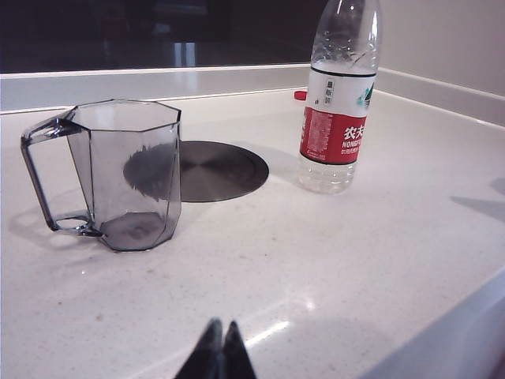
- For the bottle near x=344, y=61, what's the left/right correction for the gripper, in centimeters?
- Right: 8.4 centimeters
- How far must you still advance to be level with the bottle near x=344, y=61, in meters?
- 0.280 meters
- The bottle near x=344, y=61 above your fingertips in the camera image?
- Yes
